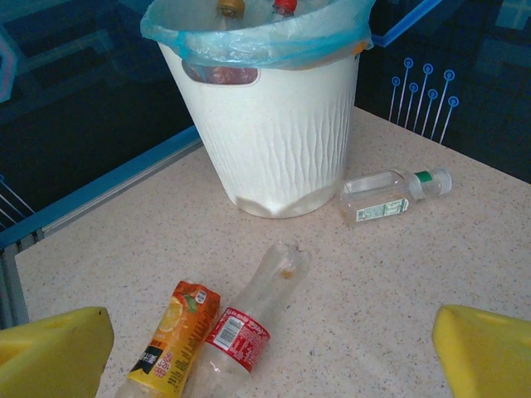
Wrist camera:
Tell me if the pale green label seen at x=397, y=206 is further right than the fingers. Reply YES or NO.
YES

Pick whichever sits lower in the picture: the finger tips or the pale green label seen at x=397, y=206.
The finger tips

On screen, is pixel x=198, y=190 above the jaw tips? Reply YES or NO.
YES

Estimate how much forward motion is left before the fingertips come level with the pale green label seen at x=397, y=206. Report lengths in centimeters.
About 35.1 cm

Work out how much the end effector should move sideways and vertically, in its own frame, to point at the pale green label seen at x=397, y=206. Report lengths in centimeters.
18.5 cm to the right, 14.1 cm down

